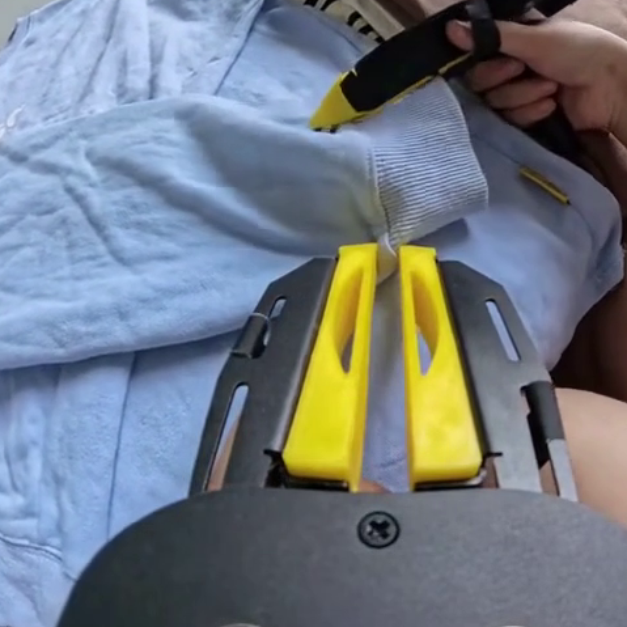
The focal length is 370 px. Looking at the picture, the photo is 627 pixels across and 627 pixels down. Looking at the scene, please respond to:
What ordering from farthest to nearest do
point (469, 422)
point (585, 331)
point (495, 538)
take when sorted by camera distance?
point (585, 331) > point (469, 422) > point (495, 538)

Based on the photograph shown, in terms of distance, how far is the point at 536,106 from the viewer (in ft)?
0.586

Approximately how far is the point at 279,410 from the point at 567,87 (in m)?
0.239

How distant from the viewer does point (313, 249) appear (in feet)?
0.613

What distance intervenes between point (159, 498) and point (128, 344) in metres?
0.072

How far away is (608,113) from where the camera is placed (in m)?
0.154

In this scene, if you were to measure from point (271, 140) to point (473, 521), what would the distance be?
187 mm

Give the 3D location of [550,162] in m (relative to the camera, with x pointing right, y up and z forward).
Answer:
(0.150, 0.093, 0.186)

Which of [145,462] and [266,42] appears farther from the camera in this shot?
[266,42]

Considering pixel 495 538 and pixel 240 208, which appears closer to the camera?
pixel 495 538

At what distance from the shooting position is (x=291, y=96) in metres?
0.235

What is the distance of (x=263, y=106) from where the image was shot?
0.225m

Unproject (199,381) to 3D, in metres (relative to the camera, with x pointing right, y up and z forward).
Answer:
(-0.054, -0.033, 0.172)

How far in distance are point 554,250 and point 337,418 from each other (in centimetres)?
18.8

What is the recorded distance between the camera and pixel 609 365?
20.5cm

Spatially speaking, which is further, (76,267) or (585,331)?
(585,331)

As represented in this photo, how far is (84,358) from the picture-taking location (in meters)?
0.170

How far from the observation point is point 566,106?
172mm

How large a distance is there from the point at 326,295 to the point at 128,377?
125mm

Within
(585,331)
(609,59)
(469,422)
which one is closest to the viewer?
(469,422)

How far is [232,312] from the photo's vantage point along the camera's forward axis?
17.7 cm

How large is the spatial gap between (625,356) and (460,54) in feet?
0.740

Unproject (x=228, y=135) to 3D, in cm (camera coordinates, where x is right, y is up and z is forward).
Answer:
(-5.2, 9.8, 19.2)
